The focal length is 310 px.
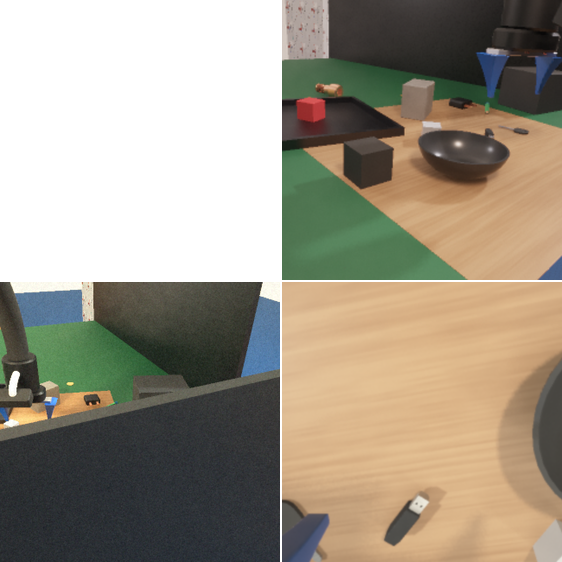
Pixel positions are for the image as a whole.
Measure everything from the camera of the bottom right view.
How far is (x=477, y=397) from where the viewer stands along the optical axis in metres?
0.179

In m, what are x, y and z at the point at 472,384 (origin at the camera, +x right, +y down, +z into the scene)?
(0.030, -0.022, 0.177)

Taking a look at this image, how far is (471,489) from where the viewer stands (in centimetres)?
20.2

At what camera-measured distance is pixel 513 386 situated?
6.86 inches

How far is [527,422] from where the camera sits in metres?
0.181

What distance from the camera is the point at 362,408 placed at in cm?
19.1

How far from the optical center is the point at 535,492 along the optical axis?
197mm

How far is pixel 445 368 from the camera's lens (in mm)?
176

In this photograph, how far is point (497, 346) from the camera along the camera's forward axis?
16.8 cm

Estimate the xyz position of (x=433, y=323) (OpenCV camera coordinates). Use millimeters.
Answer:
(7, -55, 168)

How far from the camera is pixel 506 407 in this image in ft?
0.588

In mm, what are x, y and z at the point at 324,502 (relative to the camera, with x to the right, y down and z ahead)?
(-66, 55, 219)
